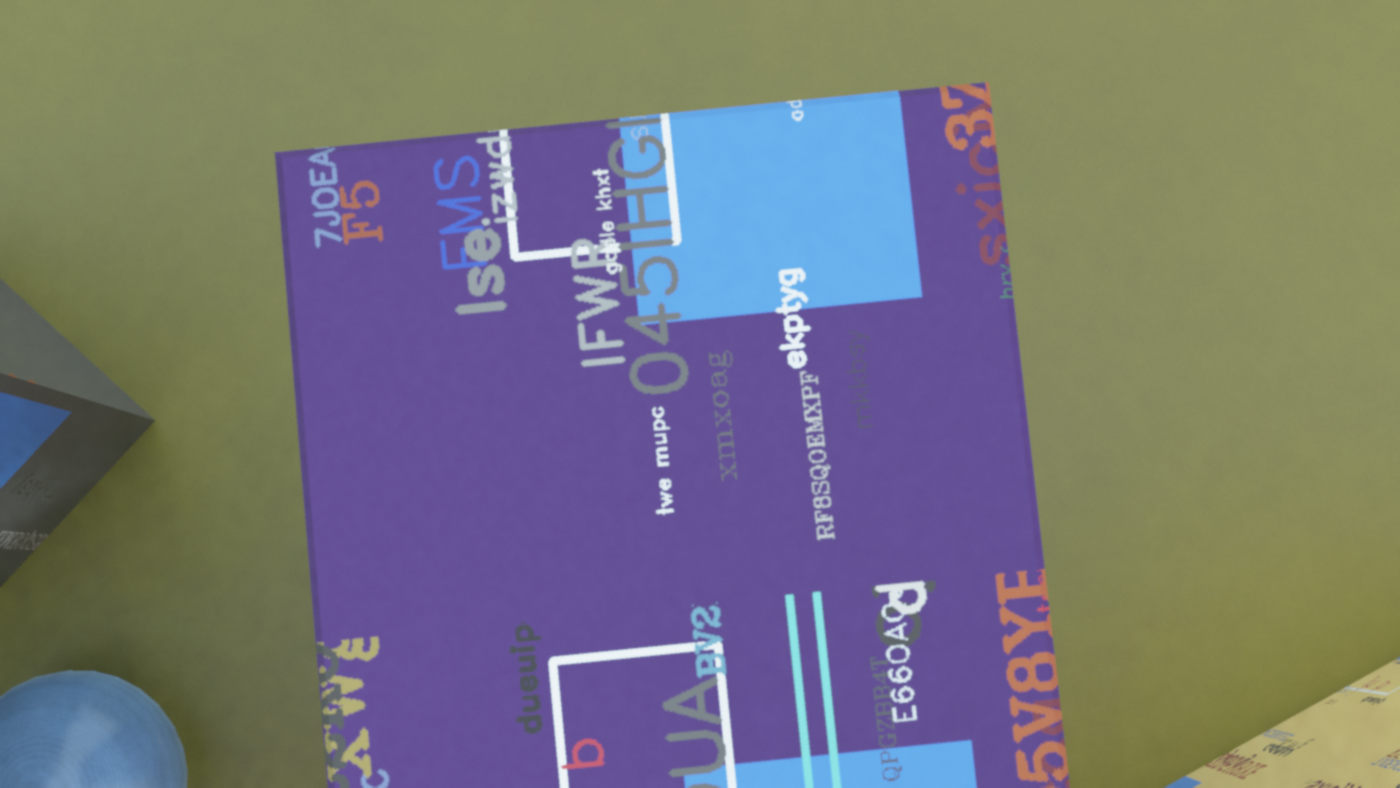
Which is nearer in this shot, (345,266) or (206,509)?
(345,266)

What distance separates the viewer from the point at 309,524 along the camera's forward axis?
0.199 m

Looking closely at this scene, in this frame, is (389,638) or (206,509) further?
(206,509)

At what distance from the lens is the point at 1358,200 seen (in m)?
0.386

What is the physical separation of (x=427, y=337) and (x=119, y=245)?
0.663ft

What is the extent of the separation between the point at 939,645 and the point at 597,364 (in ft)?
0.137

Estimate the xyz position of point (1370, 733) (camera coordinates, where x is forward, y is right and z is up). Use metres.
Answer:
(0.333, 0.106, -0.054)

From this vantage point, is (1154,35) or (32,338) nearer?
(32,338)

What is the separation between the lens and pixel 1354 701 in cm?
36.2

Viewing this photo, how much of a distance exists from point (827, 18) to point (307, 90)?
0.318 ft

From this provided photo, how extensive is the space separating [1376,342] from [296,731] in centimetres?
20.8

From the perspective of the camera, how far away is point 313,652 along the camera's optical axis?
378mm

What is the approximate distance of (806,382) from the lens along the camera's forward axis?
20.0cm

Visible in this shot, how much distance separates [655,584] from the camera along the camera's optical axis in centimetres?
19.8

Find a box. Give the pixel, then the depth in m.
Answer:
(671, 453), 0.199 m

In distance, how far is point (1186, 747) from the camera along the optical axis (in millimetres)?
376

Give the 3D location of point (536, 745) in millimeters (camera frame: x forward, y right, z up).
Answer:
(197, -15, -33)

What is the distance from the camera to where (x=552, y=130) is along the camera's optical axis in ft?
0.663
